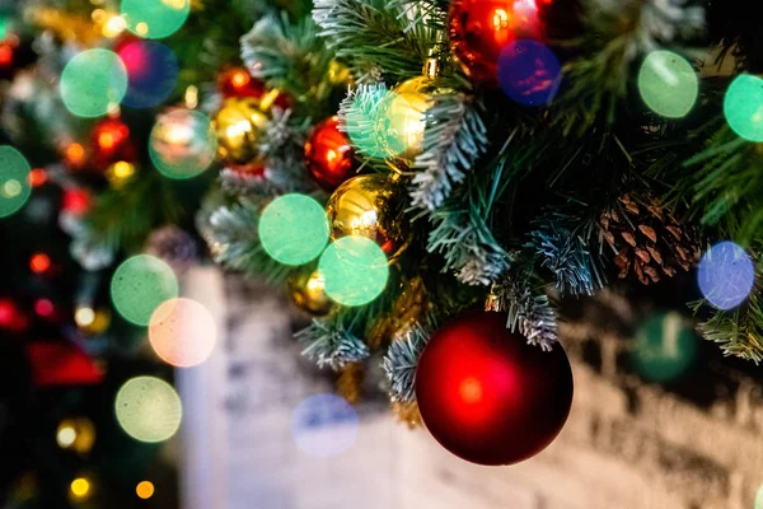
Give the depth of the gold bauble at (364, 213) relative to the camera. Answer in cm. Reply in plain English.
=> Looking through the camera, the gold bauble at (364, 213) is about 51.6 centimeters away.
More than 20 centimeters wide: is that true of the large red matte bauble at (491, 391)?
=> No.
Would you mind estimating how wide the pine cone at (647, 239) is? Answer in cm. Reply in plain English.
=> The estimated width of the pine cone at (647, 239) is 5.2 centimeters.
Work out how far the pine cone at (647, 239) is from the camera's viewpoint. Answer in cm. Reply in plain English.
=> The pine cone at (647, 239) appears at a camera distance of 46.3 centimeters.
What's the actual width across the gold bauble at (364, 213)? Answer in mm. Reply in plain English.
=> The gold bauble at (364, 213) measures 41 millimeters across.
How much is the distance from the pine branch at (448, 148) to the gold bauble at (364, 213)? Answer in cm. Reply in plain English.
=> From the pine branch at (448, 148) to the gold bauble at (364, 213) it is 10.4 centimeters.
